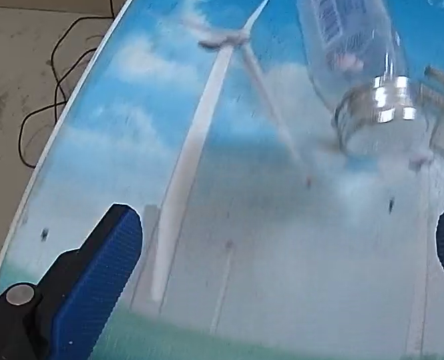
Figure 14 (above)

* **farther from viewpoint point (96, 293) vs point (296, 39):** point (296, 39)
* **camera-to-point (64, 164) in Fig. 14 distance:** 6.0 inches
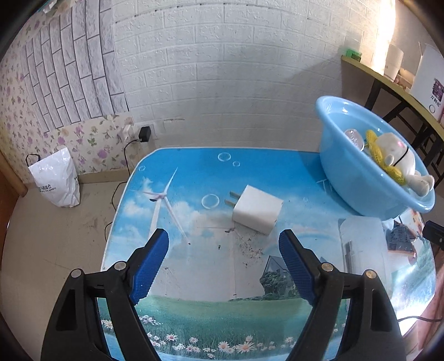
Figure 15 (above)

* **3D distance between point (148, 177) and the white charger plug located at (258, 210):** 6.3 inches
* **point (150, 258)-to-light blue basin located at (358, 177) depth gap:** 2.7 inches
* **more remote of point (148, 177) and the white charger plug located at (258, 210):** point (148, 177)
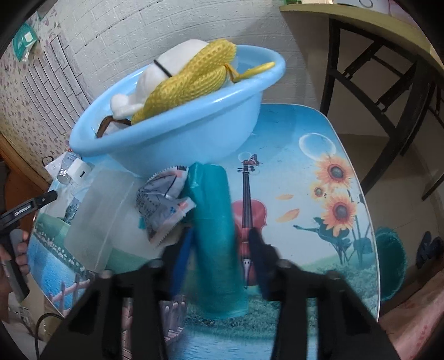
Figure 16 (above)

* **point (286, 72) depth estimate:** 21.6 inches
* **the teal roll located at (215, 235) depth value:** 4.6 inches
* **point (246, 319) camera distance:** 3.8 inches
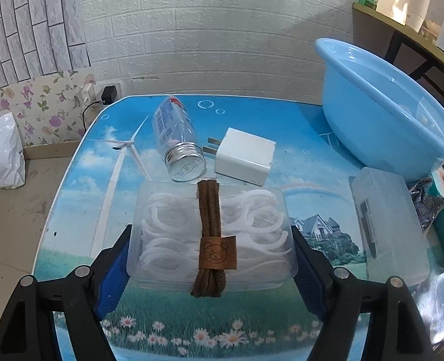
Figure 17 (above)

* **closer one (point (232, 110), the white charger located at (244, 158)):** the white charger located at (244, 158)
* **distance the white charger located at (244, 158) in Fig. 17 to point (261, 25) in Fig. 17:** 23.5 inches
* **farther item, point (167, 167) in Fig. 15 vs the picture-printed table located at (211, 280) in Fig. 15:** point (167, 167) in Fig. 15
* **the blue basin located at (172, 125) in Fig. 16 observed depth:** 3.2 inches
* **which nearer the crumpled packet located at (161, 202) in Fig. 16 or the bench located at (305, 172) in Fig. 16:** the crumpled packet
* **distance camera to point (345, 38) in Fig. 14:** 5.2 inches
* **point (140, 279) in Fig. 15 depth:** 2.6 inches
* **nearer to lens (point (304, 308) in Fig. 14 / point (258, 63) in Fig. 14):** point (304, 308) in Fig. 14
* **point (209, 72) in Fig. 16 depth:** 3.8 inches
